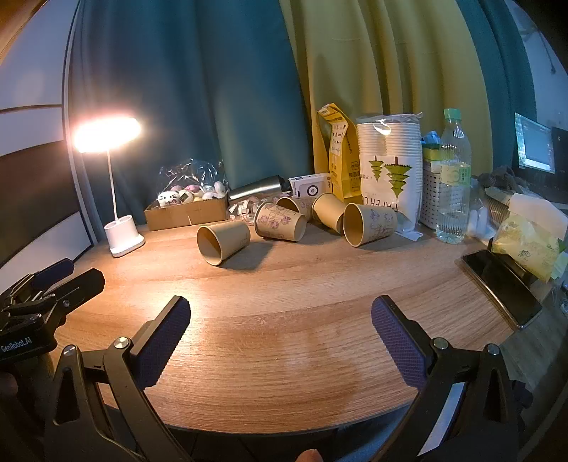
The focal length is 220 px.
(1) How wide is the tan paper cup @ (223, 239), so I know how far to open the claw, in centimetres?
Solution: My estimate is 6.2 cm.
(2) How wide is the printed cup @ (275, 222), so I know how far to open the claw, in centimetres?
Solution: My estimate is 6.1 cm.
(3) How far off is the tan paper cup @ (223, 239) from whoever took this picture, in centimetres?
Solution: Close to 36.1 cm.
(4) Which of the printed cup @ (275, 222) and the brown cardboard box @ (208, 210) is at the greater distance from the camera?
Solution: It would be the brown cardboard box.
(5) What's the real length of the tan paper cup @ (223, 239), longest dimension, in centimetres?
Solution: 9.9 cm or so.
